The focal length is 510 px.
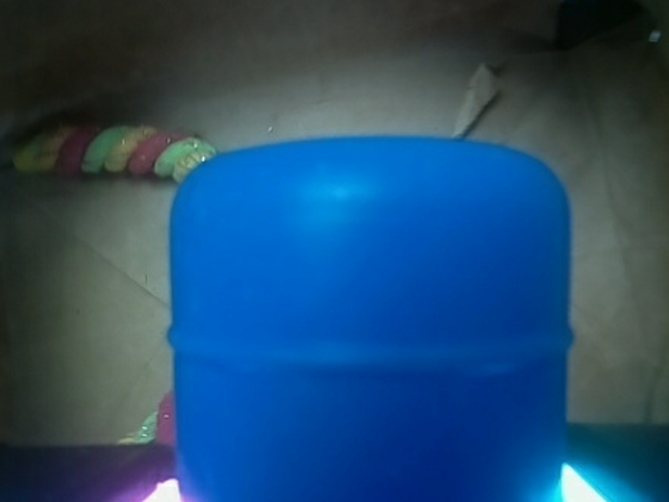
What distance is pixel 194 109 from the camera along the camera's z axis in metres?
0.212

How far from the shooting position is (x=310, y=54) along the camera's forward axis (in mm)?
204

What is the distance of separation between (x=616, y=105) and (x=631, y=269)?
0.061 metres

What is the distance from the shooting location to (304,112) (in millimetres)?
208

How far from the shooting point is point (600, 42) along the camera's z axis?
18.8cm

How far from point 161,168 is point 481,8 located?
0.450 feet

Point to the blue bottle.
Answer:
(369, 413)

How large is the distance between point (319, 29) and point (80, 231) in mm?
128

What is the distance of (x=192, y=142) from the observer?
0.196 m

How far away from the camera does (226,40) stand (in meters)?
0.198

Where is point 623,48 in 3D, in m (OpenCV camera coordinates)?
(0.106, -0.075, 0.183)

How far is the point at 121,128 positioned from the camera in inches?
8.03

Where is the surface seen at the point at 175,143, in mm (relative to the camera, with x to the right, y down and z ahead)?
(-61, -41, 196)

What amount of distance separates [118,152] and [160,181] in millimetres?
20

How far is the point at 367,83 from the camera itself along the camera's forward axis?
207mm
